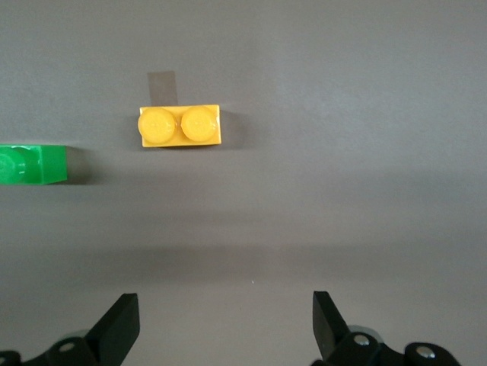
Range to the yellow block at pixel (x=180, y=126), in cm?
Approximately 23.0 centimetres.
Does the robot need to move its hand up or down, as its camera sees things, to point at the yellow block at pixel (x=180, y=126)?
Up.
What left-right shift would put the TCP in line with the green block at pixel (x=32, y=164), in cm?
Left by 14.9 centimetres.
